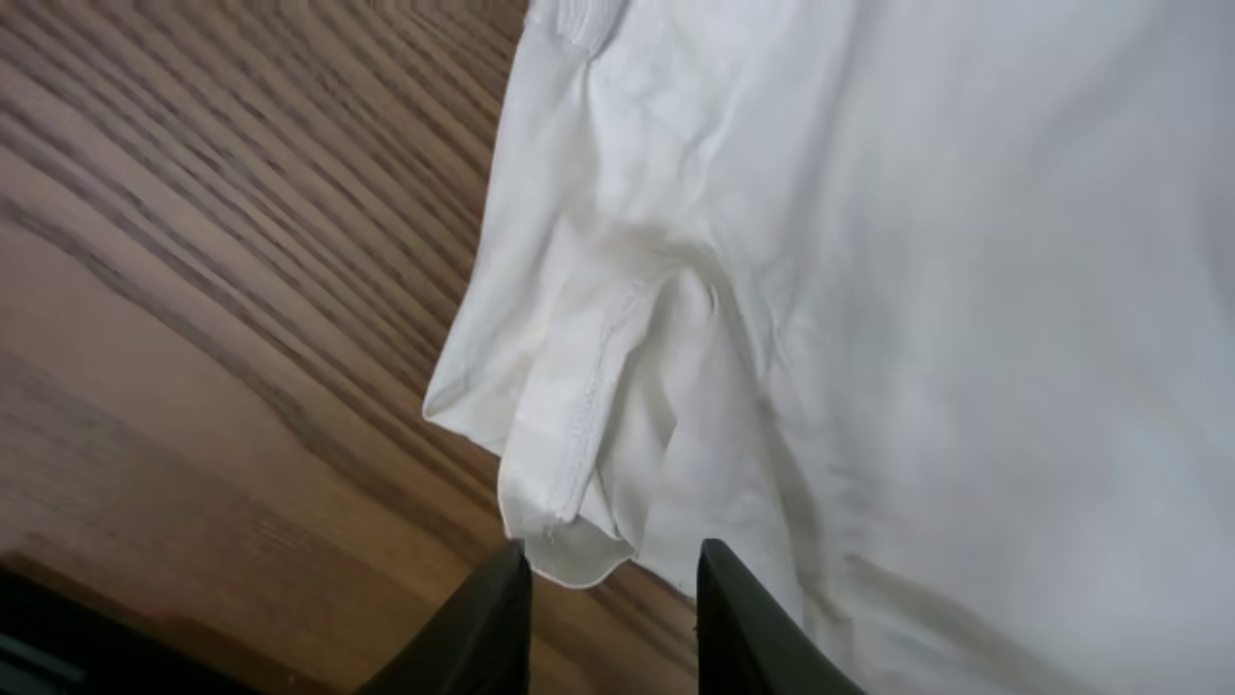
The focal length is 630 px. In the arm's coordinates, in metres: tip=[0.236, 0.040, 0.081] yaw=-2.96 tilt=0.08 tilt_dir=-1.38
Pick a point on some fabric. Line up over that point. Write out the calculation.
Fabric: at (842, 340)
Going straight down, the gripper lands at: (616, 366)
Offset right in the picture ≈ 0.066 m
Offset up in the picture ≈ 0.002 m
Picture right, in the arm's axes = (cos(yaw), sin(yaw)) = (cos(-2.96), sin(-2.96)) = (-0.984, -0.181)
Picture up, in the arm's axes = (-sin(yaw), cos(yaw)) = (0.181, -0.984)
Move = offset right × picture right + offset up × picture up = 0.066 × (-0.984, -0.181) + 0.002 × (0.181, -0.984) = (-0.065, -0.014) m
Target = tip + move = (0.236, 0.040) + (-0.065, -0.014) = (0.171, 0.026) m
Length of the move = √((-0.065)² + (-0.014)²) = 0.066 m
Lined up before the move (within 0.02 m)? 0.066 ≥ 0.02, so no
